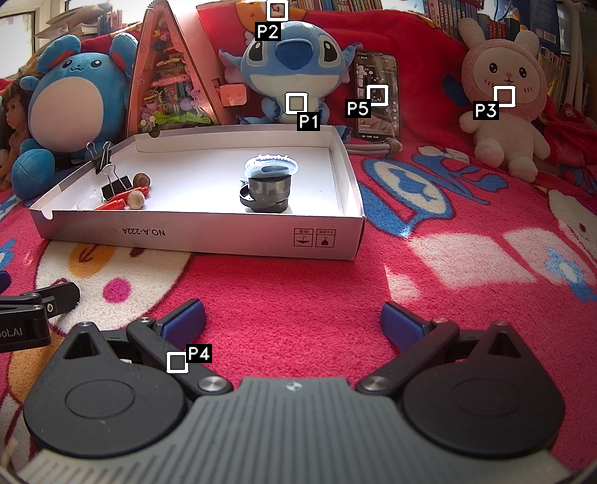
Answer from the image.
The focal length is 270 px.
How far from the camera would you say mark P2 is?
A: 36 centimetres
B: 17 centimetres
A
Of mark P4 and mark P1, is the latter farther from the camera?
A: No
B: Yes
B
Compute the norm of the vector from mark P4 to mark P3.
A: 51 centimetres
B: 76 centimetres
A
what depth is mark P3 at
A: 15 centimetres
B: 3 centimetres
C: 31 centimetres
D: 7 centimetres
C
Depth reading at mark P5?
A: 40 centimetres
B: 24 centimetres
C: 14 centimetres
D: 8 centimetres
A
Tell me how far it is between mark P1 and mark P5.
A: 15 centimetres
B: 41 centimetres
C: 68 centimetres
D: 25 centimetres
A
